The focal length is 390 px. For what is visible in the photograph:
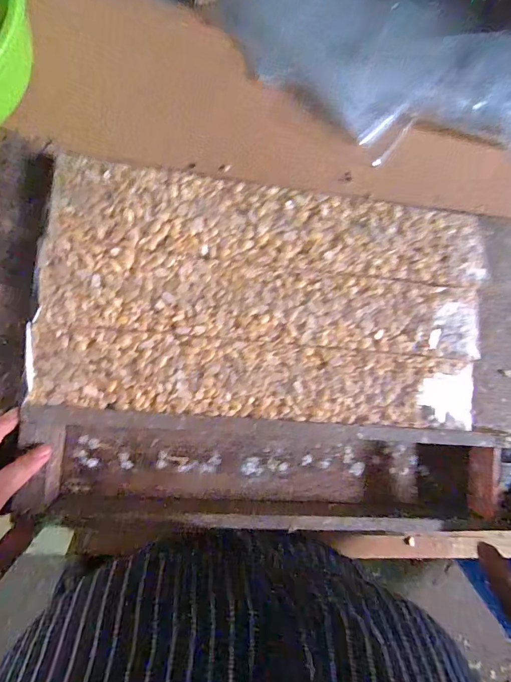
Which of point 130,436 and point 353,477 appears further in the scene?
point 353,477

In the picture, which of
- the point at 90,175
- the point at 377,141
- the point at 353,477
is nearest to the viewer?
the point at 90,175

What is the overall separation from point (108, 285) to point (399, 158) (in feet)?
1.106

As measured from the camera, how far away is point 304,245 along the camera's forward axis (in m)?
0.328

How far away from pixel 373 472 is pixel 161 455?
200 mm

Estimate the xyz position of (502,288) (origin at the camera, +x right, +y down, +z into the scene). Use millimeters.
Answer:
(253, -54, 402)

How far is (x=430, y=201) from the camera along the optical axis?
1.435 feet

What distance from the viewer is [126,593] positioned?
31.7 cm

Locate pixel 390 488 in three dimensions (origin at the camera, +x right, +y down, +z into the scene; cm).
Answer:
(13.0, 14.2, 37.5)

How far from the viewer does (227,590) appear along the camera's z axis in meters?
0.344

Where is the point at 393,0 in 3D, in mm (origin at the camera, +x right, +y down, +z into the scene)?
(141, -348, 400)

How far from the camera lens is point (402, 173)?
429 millimetres

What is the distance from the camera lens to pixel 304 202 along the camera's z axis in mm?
326

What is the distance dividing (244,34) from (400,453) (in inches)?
17.34

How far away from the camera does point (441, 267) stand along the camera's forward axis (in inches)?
13.79

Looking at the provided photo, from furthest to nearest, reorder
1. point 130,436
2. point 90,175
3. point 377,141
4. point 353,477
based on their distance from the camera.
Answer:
point 377,141, point 353,477, point 130,436, point 90,175

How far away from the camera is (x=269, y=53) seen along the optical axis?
1.293ft

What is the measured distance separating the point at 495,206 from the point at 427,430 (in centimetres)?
28.4

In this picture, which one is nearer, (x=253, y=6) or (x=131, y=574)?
(x=131, y=574)

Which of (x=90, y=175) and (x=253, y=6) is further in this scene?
(x=253, y=6)

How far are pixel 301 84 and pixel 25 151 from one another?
27.1 centimetres

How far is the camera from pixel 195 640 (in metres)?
0.320

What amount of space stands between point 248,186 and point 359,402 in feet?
0.667
